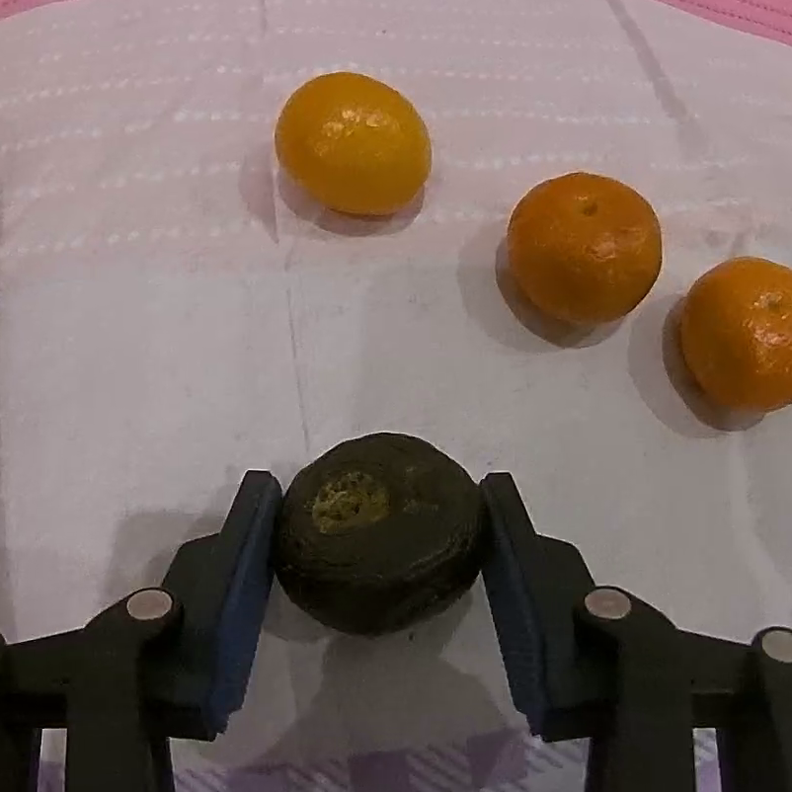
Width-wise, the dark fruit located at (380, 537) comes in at four centimetres.
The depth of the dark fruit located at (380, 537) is ten centimetres.
